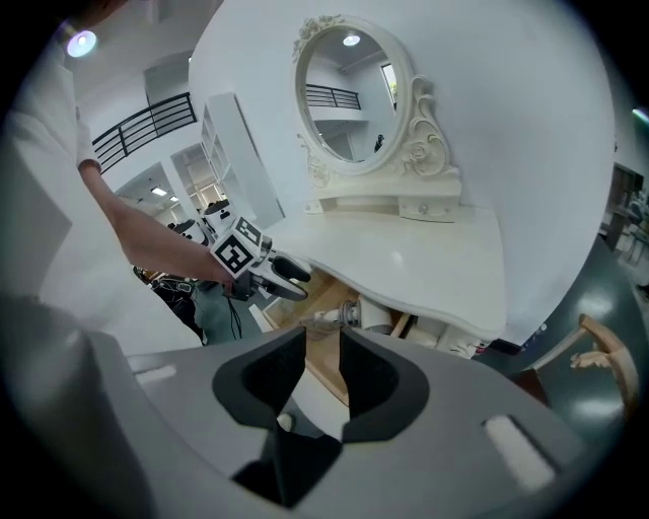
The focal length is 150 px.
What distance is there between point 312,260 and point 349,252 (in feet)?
0.368

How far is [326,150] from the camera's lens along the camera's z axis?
25.77 inches

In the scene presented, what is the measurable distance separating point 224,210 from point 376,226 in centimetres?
262.2

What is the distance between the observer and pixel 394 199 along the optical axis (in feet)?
1.681

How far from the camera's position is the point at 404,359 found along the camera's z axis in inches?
2.24

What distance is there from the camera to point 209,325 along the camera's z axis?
1466mm

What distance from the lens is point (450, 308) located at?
0.202 meters

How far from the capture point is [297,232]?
674mm

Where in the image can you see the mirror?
[351,89]

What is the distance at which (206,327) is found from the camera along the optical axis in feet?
4.752

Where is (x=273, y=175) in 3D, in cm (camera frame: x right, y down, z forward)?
(-45.0, -68.6, 120.8)

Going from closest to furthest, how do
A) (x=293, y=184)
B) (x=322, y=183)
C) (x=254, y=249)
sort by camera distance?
(x=254, y=249)
(x=322, y=183)
(x=293, y=184)

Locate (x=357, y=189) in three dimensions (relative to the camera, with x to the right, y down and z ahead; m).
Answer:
(0.130, -0.266, 0.584)

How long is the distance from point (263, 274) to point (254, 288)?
4.6 cm

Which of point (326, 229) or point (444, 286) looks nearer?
point (444, 286)

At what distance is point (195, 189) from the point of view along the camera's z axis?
3.098m

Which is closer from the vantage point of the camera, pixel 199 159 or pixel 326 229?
pixel 326 229

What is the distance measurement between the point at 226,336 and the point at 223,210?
1.950 metres
